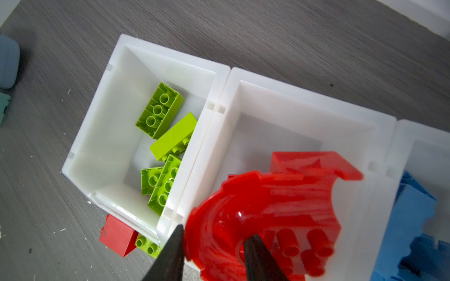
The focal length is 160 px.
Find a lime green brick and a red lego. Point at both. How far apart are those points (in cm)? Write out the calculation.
Lime green brick: at (166, 101), depth ≈ 21.2 cm
Red lego: at (118, 235), depth ≈ 18.4 cm
Gap in the image plane ≈ 16.0 cm
Depth gap = 21.2 - 18.4 = 2.8 cm
Distance = √(gap in the image plane² + depth gap²) = √(16.0² + 2.8²) = 16.2 cm
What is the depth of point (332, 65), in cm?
19.3
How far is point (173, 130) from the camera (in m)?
0.183
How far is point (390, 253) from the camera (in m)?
0.112
